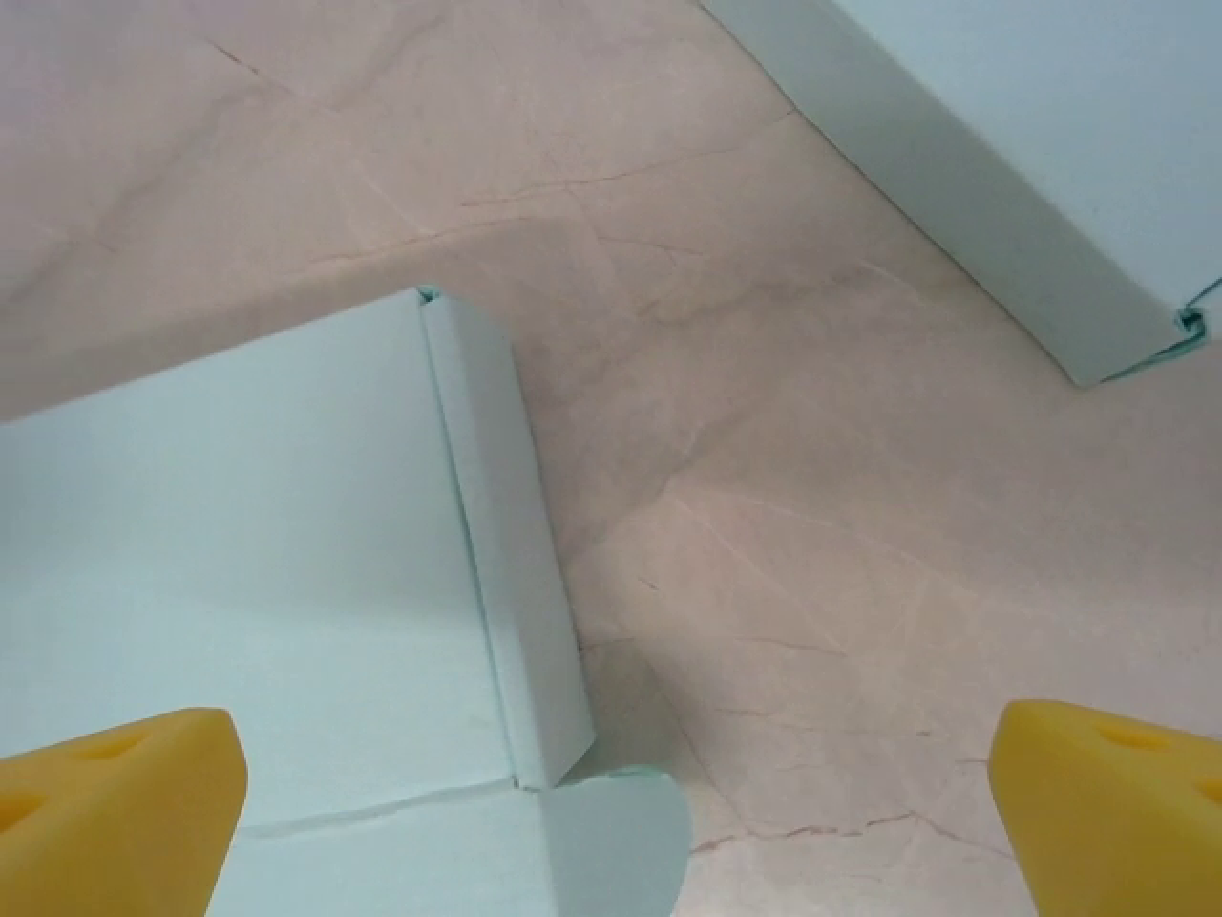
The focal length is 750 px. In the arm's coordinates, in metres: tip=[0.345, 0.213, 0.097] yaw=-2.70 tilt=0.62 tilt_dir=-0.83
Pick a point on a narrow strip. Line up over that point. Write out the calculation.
Narrow strip: pixel (508, 554)
Where the gripper would land: (687, 657)
Gap right in the image: about -0.031 m
Gap up in the image: about 0.023 m
Image right, in the arm's axes = (cos(yaw), sin(yaw)) = (cos(-2.70), sin(-2.70)) = (-0.904, -0.427)
Image up, in the arm's axes = (-sin(yaw), cos(yaw)) = (0.427, -0.904)
Move = gap right * image right + gap up * image up = -0.031 * (-0.904, -0.427) + 0.023 * (0.427, -0.904) = (0.038, -0.008) m
Goal = tip + move = (0.345, 0.213) + (0.038, -0.008) = (0.383, 0.205) m
Length of the move = sqrt(0.038^2 + (-0.008)^2) = 0.039 m
Lined up already (within 0.02 m)? 0.039 >= 0.02, so no
